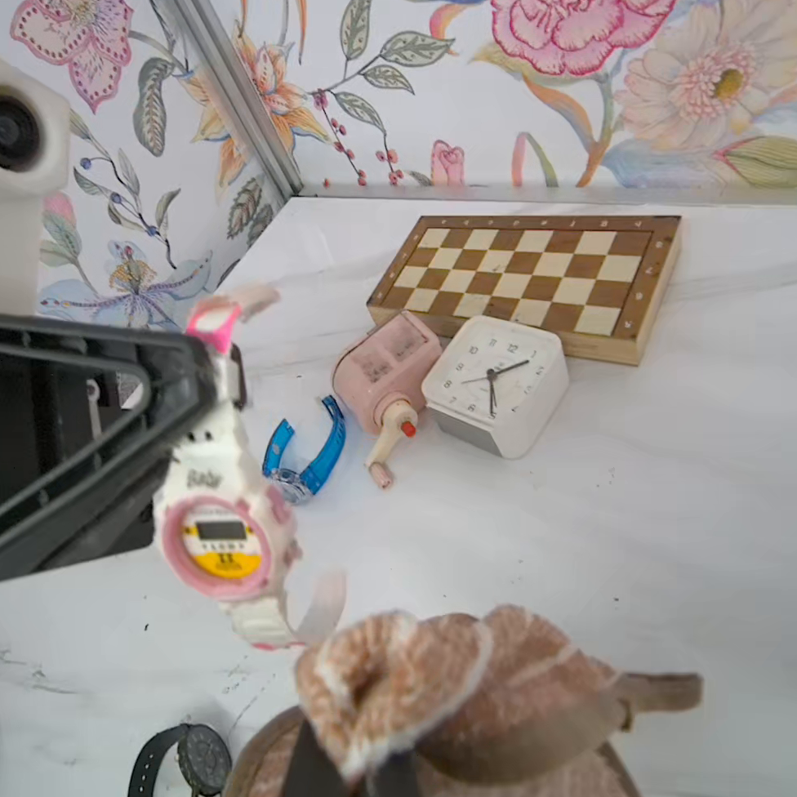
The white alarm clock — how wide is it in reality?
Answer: 9.2cm
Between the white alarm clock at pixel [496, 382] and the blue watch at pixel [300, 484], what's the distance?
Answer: 17.1cm
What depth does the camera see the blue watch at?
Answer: 44.5cm
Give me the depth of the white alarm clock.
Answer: 40.5cm
